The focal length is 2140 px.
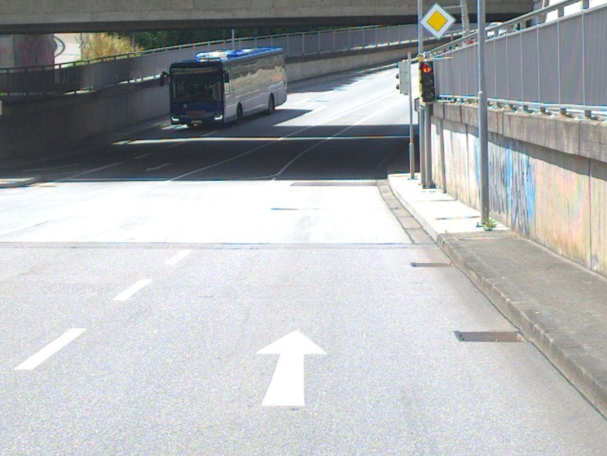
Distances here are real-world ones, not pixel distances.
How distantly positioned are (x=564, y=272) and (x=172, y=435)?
36.1 ft

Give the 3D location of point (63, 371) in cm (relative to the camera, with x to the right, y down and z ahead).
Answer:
(-155, 92, 1390)

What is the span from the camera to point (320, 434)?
11.0 meters

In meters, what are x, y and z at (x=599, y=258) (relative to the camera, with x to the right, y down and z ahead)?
(3.06, 0.31, 22.07)

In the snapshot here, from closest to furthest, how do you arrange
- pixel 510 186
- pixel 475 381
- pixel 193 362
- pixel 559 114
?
pixel 475 381 → pixel 193 362 → pixel 559 114 → pixel 510 186

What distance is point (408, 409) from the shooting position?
1201cm

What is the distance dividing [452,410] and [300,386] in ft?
4.83

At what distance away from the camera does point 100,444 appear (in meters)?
10.6

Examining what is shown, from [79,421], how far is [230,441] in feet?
3.67

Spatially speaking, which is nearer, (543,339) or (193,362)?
(193,362)

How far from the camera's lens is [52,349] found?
15267 millimetres

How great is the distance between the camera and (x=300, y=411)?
11.9 meters

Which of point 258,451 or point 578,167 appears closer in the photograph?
point 258,451

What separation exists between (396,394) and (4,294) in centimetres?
827

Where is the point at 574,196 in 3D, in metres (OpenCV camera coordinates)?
(3.14, -0.36, 24.74)

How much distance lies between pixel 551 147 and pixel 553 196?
642mm

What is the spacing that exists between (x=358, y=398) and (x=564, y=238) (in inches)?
542

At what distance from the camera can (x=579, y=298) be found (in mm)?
18113

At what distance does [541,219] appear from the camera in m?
29.4

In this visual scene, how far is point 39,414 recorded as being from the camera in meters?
11.8

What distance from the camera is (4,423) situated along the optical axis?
11.4 meters

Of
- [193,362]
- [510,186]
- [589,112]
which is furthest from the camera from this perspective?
[510,186]

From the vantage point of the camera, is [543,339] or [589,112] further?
[589,112]
